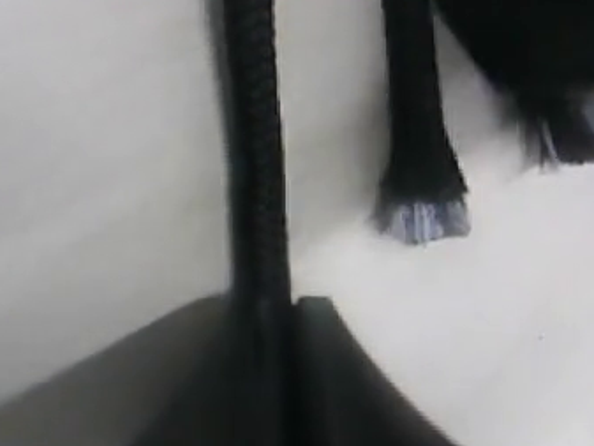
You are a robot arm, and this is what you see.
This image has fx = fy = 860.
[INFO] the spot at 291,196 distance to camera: 12.3 centimeters
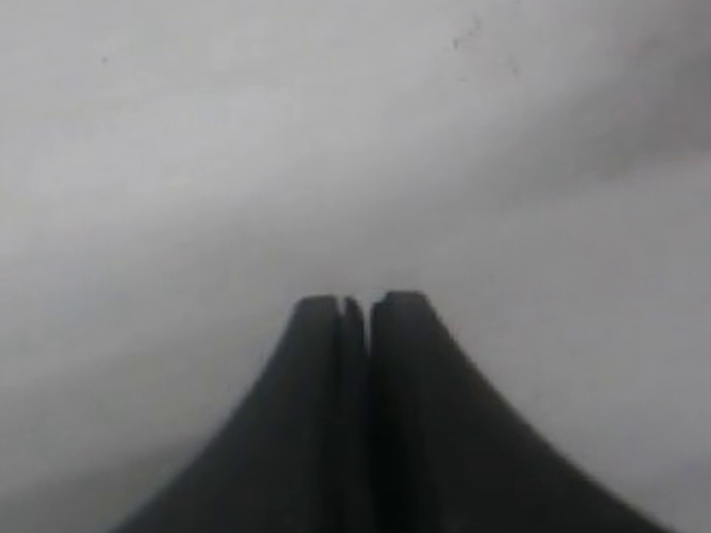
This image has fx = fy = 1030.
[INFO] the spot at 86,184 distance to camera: 21.7 centimeters
